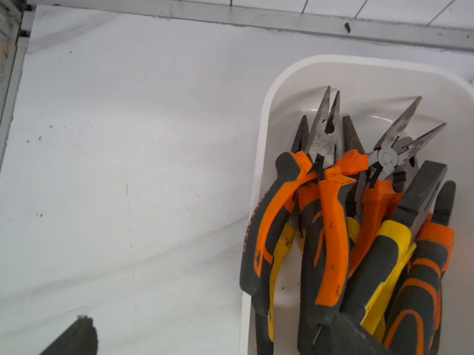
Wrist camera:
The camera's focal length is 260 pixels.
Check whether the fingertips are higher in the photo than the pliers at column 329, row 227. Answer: no
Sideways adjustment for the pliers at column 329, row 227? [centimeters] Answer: 8.2cm right
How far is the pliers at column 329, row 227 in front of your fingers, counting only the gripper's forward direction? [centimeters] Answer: 7.9cm
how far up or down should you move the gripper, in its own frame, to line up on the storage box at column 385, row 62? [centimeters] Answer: 7.2cm up
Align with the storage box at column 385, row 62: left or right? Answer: right
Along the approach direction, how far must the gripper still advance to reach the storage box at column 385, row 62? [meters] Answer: 0.148m
